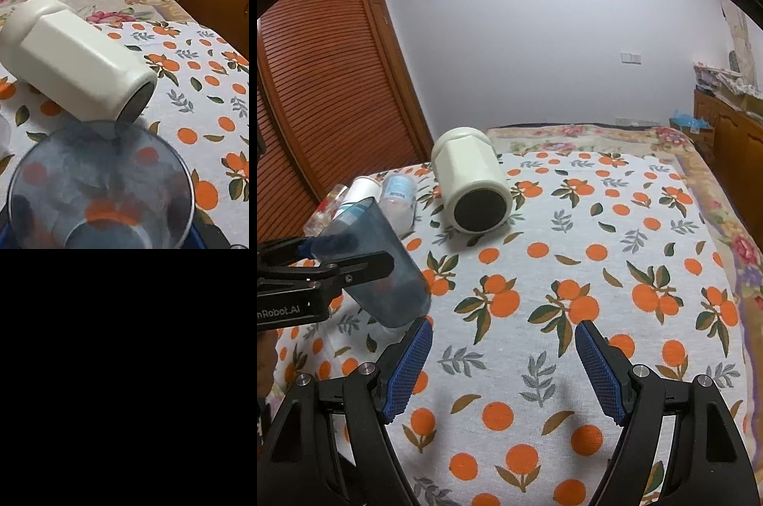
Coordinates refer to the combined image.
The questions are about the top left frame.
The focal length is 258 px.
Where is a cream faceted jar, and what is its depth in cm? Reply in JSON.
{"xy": [74, 64], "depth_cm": 19.3}
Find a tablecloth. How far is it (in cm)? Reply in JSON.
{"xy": [229, 114], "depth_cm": 27.0}
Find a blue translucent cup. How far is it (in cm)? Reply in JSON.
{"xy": [101, 202], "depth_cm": 13.5}
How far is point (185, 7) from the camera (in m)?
1.728
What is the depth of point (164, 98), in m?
0.276
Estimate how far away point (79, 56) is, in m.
0.192
